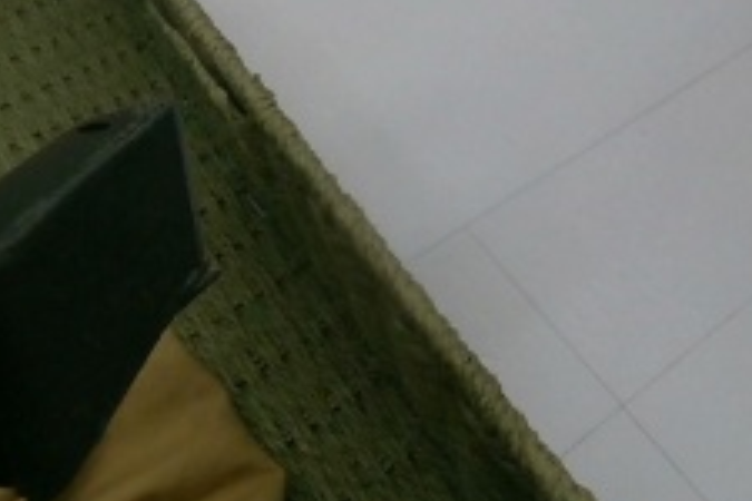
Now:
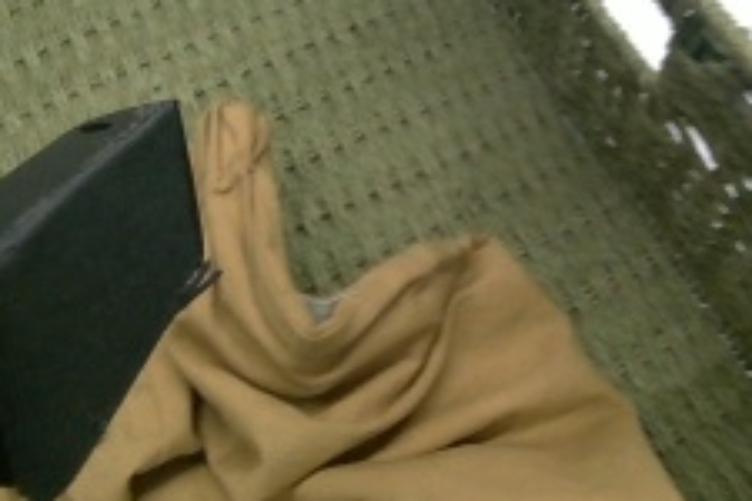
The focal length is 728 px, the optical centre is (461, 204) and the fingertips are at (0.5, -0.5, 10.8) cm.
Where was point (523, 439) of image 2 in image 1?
out of view
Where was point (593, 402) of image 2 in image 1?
[239, 474]
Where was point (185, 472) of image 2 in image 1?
out of view
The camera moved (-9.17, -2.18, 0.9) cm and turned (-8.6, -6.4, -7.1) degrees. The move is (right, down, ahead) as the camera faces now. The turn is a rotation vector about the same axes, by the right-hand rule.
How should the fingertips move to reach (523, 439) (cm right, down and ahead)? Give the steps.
Match in image 1: out of view, so can't triangulate
Depth ~ 22.7 cm
Right of the camera = (x - centre x) * depth / focal length = (523 - 461) * 22.7 / 728 = 1.9 cm
Down from the camera = (y - centre y) * depth / focal length = (439 - 204) * 22.7 / 728 = 7.3 cm
Offset = (right, down, depth) - fingertips = (1.9, 7.3, 22.7) - (0.5, -0.5, 10.8) = (1.4, 7.8, 11.9) cm
Would the fingertips close on that exact spot? no
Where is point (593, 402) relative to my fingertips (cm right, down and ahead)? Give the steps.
Match in image 1: (239, 474)
Lens distortion: small
With the camera's turn undone = (239, 474) rotated by (8.6, 6.4, 7.1) degrees = (309, 328)
Parallax in x = 309 - 593 = -284 px
Pixels from centre = 309 - 461 = -152 px
Depth = (focal length * move right - pixels from centre * move ahead) / parallax = (728 * (-9.17) - (-152) * 0.9) / (-284) = (-6675.76 - (-136.8)) / (-284) = -6538.96 / (-284) = 23.0 cm
Right of the camera = (x - centre x) * depth / focal length = (593 - 461) * 23.0 / 728 = 4.2 cm
Down from the camera = (y - centre y) * depth / focal length = (402 - 204) * 23.0 / 728 = 6.3 cm
Offset = (right, down, depth) - fingertips = (4.2, 6.3, 23.0) - (0.5, -0.5, 10.8) = (3.7, 6.8, 12.2) cm
Would the fingertips close on that exact spot? no
